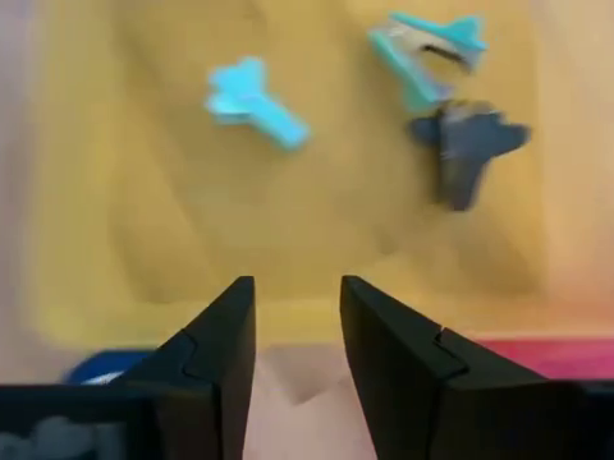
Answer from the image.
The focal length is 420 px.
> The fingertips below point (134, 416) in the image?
Nope.
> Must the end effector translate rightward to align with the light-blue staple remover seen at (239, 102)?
nope
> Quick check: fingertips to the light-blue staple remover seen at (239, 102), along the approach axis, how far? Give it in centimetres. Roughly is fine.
11 cm along the approach axis.
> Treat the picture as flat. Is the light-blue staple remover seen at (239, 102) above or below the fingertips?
In the picture, the light-blue staple remover seen at (239, 102) is above the fingertips.
